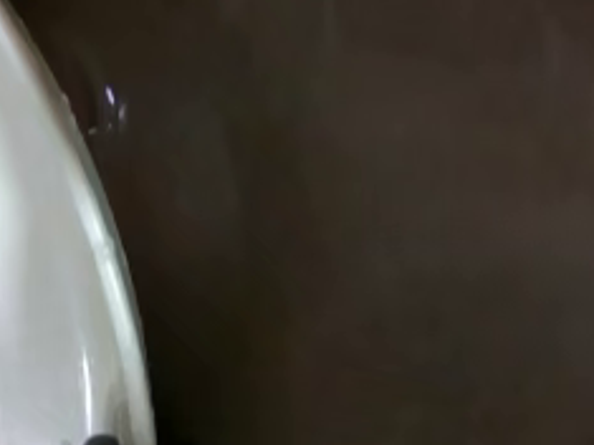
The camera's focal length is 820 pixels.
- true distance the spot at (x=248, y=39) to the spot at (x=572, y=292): 40mm
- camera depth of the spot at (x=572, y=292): 87mm
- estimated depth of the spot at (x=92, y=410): 94mm
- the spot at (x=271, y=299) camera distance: 91mm
